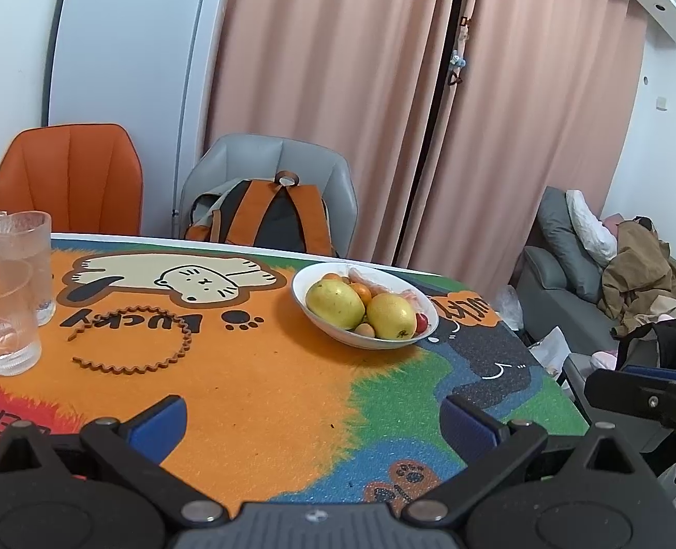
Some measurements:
Operator: Camera-to-spot at pixel column 557, row 247 range, in cm?
Robot: 204
Operator: What is the depth value of the spot at pixel column 332, row 289, in cm?
Robot: 47
Operator: Distance between the spot at pixel column 238, row 266 and the spot at pixel column 607, row 441 please
Give it in cm.
Robot: 59
Operator: I need to know if the spot at pixel column 238, row 266 is closer than 200 centimeters to the camera. Write 1 for yes and 0 for no.
Robot: 1
Operator: How much farther from the viewer is the spot at pixel column 498, row 295 than the spot at pixel column 239, row 125, in cm?
Robot: 67
Operator: How far off is the spot at pixel column 607, row 441 from whoever took this picture, in cm?
Robot: 7
